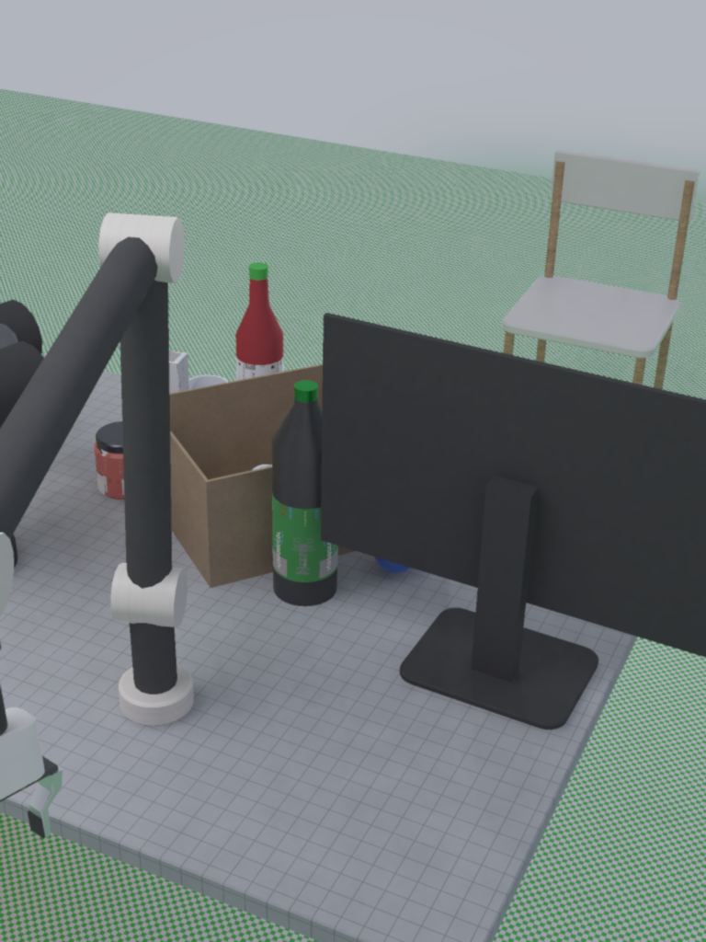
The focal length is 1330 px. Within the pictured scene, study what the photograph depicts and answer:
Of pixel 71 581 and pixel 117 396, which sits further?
pixel 117 396

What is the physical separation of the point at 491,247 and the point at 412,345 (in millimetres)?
4145

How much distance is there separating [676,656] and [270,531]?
1.70 m

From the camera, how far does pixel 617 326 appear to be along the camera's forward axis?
377.7 centimetres

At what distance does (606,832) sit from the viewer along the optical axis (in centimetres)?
271.7

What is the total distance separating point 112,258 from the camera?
4.332 feet

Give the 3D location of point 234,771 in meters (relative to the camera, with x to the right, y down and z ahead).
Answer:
(-0.135, 0.343, 1.519)

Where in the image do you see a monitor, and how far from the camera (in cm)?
(515, 506), 153.0 cm

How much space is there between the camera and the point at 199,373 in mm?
4493

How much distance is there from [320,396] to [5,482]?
3.425 ft

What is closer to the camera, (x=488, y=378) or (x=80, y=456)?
(x=488, y=378)

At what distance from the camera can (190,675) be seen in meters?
1.61

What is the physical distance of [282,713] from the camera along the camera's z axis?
160.7cm

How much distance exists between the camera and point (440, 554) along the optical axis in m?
1.65

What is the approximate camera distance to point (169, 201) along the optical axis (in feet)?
19.60

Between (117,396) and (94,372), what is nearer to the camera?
(94,372)

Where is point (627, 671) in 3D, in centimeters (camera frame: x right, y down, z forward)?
(65.4, 47.7, 317.0)

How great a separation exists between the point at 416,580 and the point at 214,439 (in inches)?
15.70
